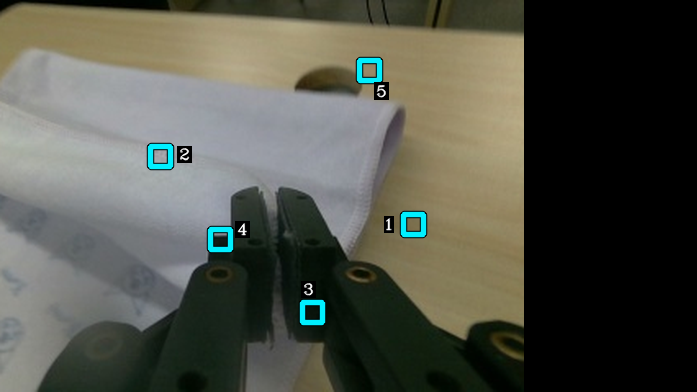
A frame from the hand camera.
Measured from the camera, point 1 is 7.6 inches away.
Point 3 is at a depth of 3.2 inches.
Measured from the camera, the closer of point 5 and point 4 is point 4.
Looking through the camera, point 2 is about 6.7 inches away.
